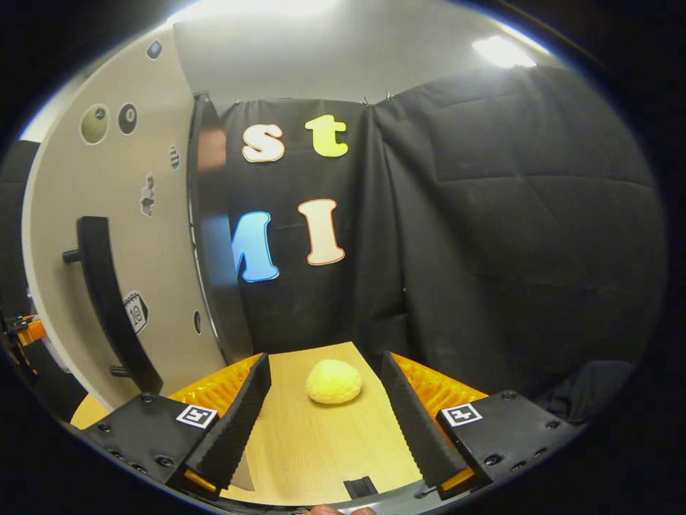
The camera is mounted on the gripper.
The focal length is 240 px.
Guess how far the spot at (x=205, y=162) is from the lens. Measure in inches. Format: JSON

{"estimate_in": 14}

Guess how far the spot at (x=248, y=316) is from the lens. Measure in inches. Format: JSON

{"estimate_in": 33}

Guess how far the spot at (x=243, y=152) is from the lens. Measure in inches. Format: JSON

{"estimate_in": 32}

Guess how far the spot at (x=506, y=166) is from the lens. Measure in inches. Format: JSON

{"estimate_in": 21}

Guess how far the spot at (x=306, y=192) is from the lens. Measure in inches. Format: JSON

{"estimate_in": 37}

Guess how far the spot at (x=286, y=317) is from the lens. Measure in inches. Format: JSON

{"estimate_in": 36}

